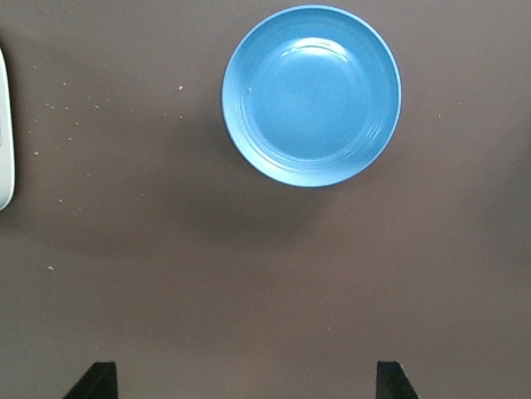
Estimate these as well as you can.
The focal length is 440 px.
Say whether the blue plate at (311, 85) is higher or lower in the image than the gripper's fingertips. Higher
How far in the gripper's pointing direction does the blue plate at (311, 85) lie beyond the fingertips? 35.1 cm
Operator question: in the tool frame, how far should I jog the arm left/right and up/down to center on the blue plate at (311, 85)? Right: 5.0 cm; up: 16.7 cm
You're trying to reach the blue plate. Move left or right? Right
